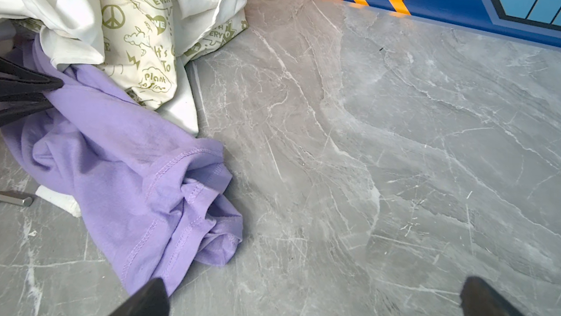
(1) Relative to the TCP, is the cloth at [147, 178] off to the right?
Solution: no
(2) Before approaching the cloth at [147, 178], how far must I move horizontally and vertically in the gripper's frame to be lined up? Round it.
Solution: It's 0.16 m to the left and 0.09 m down in the gripper's frame.
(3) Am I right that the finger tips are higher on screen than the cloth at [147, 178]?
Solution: No.
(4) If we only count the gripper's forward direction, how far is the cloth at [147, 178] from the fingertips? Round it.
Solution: Estimated 0.17 m.
